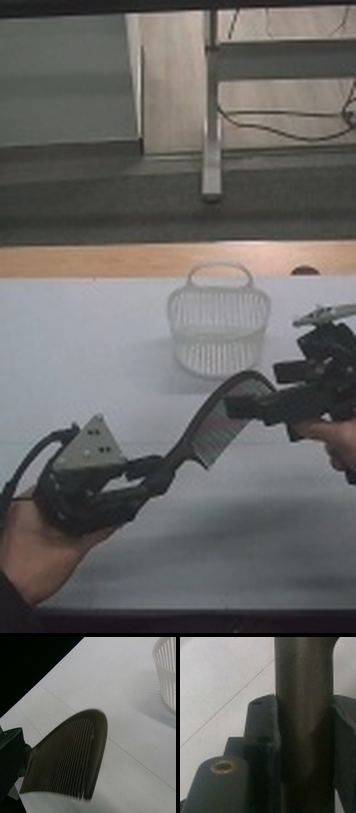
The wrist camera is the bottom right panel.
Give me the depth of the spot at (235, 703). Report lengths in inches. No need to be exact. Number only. 10
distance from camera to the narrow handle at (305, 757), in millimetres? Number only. 103
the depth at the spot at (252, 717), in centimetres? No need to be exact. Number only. 10
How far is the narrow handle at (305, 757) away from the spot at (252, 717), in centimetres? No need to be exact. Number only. 2
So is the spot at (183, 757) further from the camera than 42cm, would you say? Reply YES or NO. NO
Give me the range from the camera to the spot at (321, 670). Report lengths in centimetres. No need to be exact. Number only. 10
